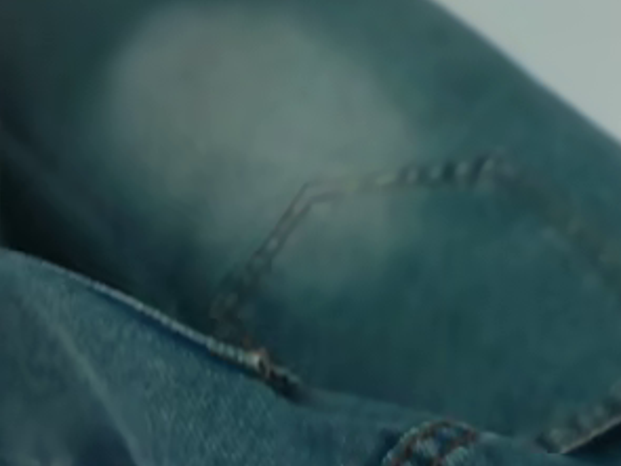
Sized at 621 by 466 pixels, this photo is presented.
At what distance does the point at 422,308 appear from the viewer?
1.239 ft

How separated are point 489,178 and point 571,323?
0.202 feet

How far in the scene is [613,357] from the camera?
35.7cm

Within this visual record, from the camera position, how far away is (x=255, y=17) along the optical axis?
0.472 meters

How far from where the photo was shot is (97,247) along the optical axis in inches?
16.24

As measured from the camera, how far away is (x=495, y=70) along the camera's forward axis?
0.439 m

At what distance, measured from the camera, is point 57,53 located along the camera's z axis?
1.558 feet

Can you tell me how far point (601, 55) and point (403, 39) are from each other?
2.80 inches

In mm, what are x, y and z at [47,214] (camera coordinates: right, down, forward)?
(-85, -6, 425)

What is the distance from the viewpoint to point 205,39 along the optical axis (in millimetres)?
467

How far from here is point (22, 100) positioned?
461 millimetres

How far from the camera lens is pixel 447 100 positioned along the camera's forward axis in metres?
0.430

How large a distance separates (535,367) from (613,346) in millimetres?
23

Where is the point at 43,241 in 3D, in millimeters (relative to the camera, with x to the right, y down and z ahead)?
(-85, 3, 420)

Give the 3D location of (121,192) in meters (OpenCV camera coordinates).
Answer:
(-0.061, -0.013, 0.423)
